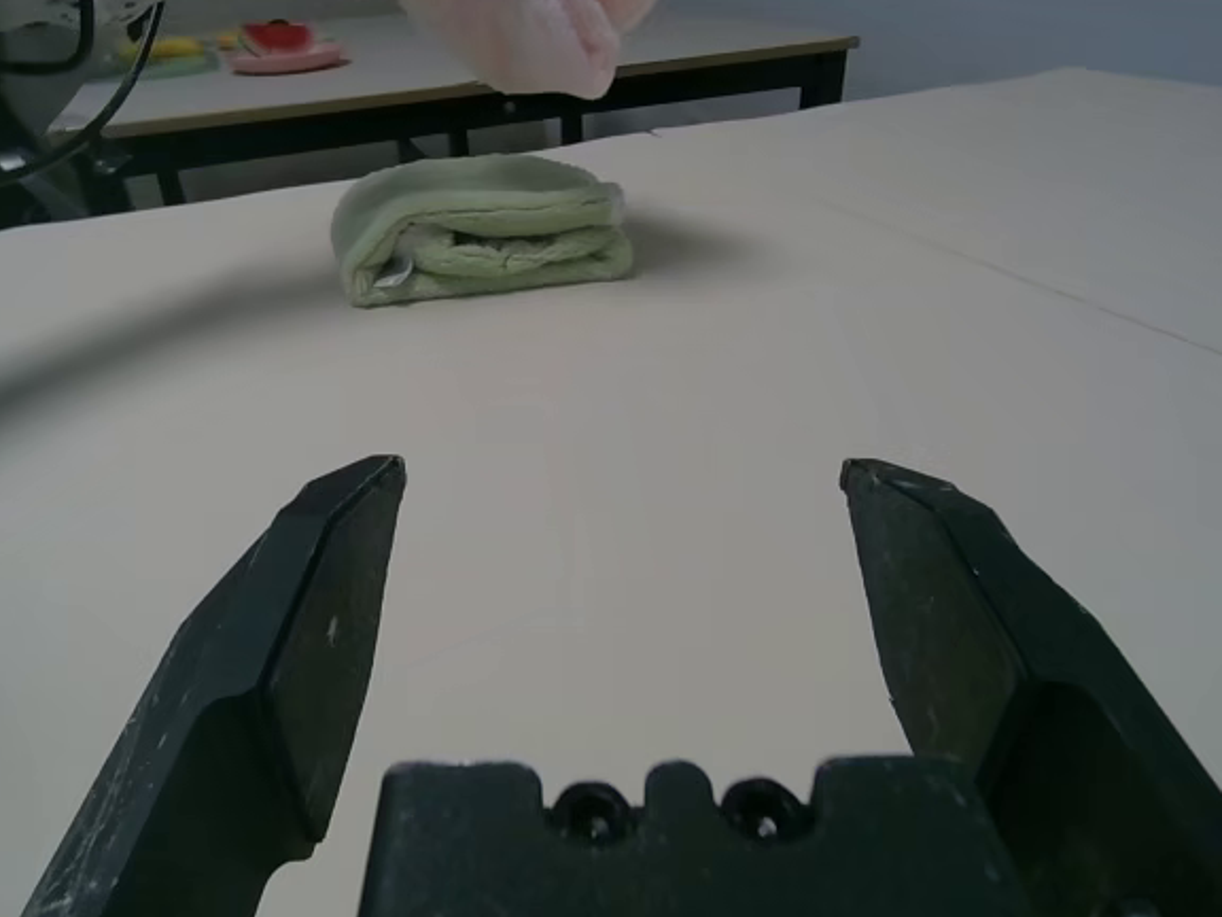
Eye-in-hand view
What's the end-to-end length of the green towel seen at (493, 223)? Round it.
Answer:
about 17 cm
